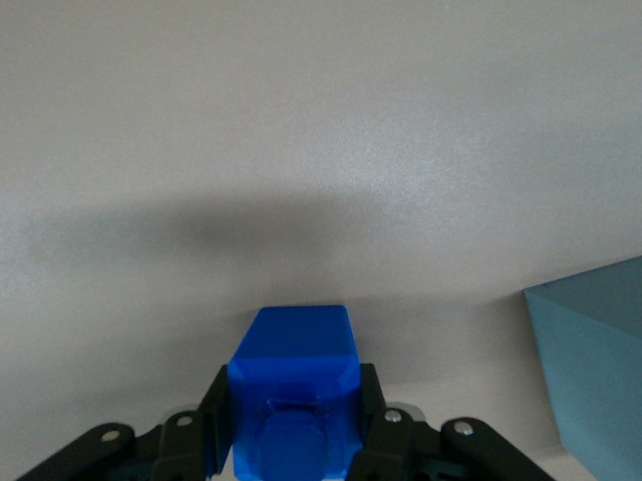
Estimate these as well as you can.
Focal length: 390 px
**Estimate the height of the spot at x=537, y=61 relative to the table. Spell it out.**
zero inches

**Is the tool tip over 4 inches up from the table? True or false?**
false

